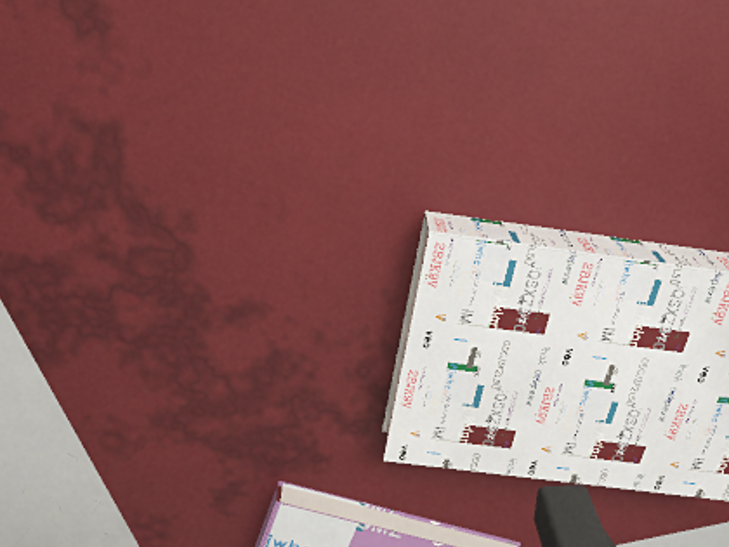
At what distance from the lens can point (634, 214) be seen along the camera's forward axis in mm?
336

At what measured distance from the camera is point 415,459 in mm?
366

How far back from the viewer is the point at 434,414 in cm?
35.4

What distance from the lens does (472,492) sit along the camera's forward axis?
0.405 metres

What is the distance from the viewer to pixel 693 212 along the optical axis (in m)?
0.336

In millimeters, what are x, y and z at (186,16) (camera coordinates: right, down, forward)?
(-70, -101, 298)

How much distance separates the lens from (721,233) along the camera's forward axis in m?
0.340

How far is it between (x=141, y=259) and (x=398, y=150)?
0.415ft

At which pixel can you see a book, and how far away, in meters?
[594, 356], 0.341 meters

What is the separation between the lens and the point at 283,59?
1.004 feet

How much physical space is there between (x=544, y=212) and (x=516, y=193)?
0.052ft

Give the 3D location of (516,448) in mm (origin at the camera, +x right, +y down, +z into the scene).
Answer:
(72, 84, 363)

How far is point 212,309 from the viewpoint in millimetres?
356
